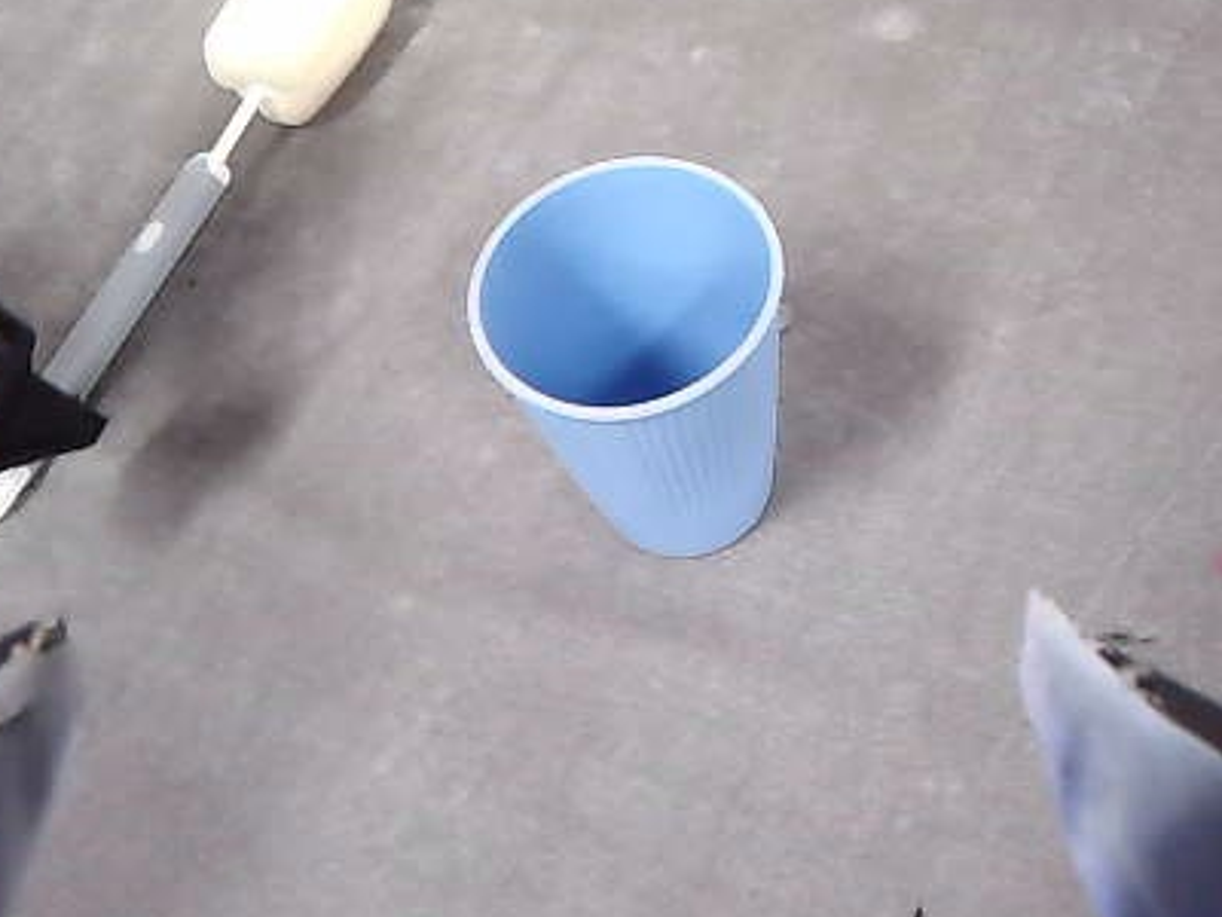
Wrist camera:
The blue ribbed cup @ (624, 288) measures 77 mm across.
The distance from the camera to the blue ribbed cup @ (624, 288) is 402 mm.
